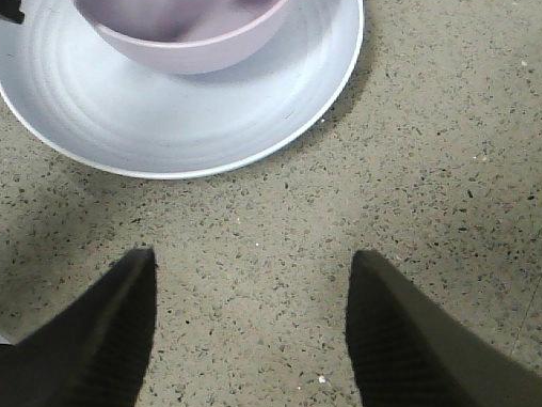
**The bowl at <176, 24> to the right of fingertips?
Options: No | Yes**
No

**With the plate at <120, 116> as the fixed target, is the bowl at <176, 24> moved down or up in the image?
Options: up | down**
down

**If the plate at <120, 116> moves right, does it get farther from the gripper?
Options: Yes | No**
No

